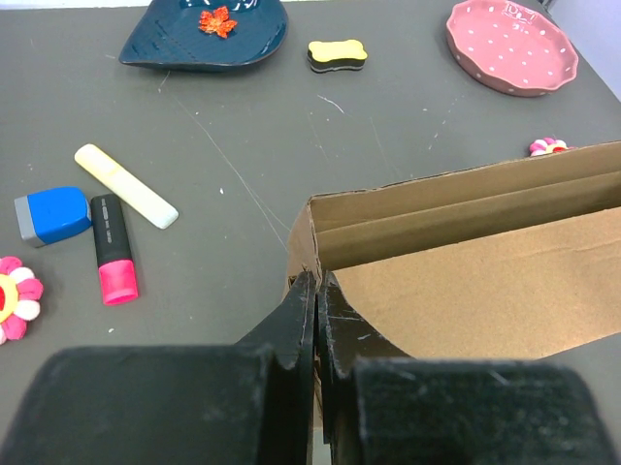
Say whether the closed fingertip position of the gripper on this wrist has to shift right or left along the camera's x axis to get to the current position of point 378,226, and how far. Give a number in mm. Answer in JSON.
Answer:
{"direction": "right", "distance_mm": 28}

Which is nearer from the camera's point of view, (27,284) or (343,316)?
(343,316)

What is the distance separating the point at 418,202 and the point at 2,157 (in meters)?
0.40

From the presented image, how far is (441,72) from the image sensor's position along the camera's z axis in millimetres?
517

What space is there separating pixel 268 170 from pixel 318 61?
17.0cm

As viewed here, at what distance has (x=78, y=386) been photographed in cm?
3.2

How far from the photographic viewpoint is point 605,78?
1.875 ft

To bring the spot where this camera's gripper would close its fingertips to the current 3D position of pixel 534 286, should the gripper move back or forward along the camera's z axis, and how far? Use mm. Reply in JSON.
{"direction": "forward", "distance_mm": 26}

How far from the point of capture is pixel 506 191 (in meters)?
0.19

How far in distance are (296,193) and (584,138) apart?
15.85 inches

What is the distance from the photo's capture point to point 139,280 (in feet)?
1.08

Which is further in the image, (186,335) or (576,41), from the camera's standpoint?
(576,41)

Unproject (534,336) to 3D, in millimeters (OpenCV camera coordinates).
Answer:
(95, 45, 164)

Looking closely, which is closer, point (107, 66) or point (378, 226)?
point (378, 226)

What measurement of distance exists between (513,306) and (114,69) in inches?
18.58

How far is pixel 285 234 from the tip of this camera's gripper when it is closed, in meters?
0.22

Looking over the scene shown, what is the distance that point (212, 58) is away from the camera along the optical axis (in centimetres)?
45.2

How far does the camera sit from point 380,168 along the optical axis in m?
0.43

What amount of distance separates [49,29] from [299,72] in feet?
0.99

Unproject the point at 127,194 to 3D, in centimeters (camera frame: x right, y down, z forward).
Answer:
(-17.5, -3.7, 35.2)

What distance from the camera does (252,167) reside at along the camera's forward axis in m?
0.40

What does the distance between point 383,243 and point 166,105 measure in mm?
343

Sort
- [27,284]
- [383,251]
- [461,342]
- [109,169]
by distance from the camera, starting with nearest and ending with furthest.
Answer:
[461,342] → [383,251] → [27,284] → [109,169]

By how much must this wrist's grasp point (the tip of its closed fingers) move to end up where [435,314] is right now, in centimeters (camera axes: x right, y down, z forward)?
(5.1, 1.6, 1.4)

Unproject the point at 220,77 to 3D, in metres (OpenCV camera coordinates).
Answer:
(-0.113, -0.186, 0.451)

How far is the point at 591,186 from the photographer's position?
0.678 feet

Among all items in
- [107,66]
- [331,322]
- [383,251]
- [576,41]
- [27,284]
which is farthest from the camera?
[576,41]
